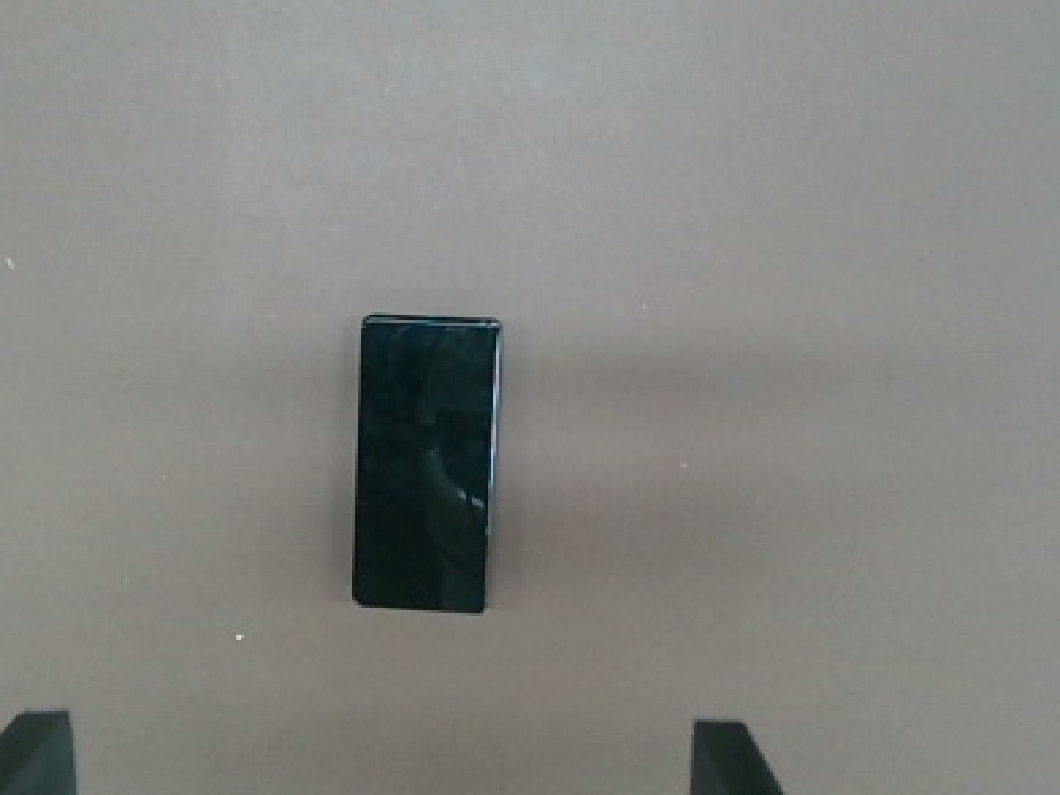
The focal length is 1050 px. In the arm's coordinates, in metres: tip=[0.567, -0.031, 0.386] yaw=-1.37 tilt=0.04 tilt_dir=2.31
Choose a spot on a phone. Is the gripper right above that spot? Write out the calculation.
Phone: at (429, 370)
Where the gripper would land: (456, 380)
Offset right in the picture ≈ -0.013 m
Offset up in the picture ≈ 0.006 m
Picture right, in the arm's axes = (cos(yaw), sin(yaw)) = (cos(-1.37), sin(-1.37)) = (0.199, -0.980)
Picture up, in the arm's axes = (-sin(yaw), cos(yaw)) = (0.980, 0.199)
Move = offset right × picture right + offset up × picture up = -0.013 × (0.199, -0.980) + 0.006 × (0.980, 0.199) = (0.003, 0.014) m
New position = tip + move = (0.567, -0.031) + (0.003, 0.014) = (0.570, -0.017) m
Length of the move = √(0.003² + 0.014²) = 0.014 m
Lined up (within 0.02 m)? 0.014 < 0.02, so yes
